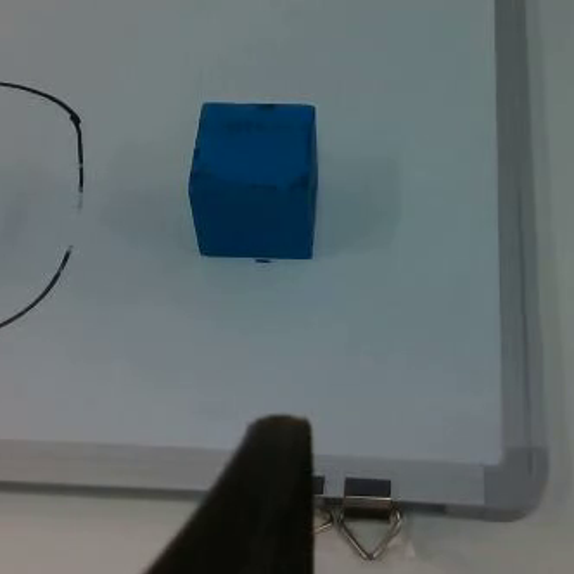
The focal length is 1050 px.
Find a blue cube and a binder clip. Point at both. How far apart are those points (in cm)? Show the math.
Blue cube: at (255, 180), depth ≈ 42.6 cm
Binder clip: at (370, 526), depth ≈ 39.4 cm
Gap in the image plane ≈ 13.8 cm
Depth gap = 42.6 − 39.4 = 3.2 cm
Distance = √(gap in the image plane² + depth gap²) = √(13.8² + 3.2²) = 14.2 cm
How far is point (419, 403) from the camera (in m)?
0.42
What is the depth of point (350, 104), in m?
0.53
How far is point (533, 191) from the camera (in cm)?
49.0
